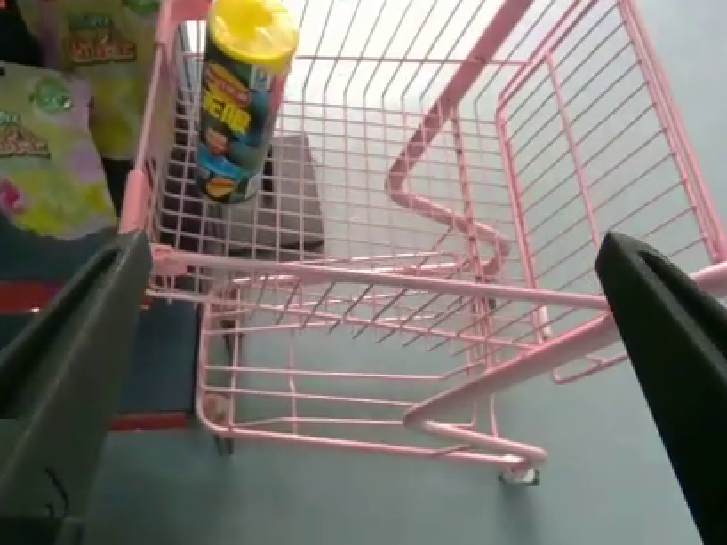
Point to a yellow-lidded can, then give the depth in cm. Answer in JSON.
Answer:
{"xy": [242, 94], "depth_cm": 45.8}

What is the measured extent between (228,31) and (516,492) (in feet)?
3.321

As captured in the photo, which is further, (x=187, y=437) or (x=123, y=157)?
(x=187, y=437)

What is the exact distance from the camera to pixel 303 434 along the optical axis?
108.7 cm

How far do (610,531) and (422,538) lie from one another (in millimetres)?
361

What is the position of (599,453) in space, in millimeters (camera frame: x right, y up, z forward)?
(465, -360, 1192)

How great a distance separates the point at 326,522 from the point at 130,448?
0.386 meters

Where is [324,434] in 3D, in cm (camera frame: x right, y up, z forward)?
(-7.5, -30.5, 109.7)

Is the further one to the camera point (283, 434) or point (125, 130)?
point (283, 434)

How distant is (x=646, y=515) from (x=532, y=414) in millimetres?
272

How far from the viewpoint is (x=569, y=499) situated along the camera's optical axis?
1.145 metres

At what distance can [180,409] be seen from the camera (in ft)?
3.134

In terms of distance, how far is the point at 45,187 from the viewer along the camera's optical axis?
591 millimetres

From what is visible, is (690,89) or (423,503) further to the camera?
(690,89)

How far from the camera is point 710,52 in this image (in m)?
1.813

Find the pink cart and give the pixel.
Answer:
(349, 274)

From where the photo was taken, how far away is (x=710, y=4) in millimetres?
1908

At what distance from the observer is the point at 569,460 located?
117.6cm

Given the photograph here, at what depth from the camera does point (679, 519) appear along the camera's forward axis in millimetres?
1156
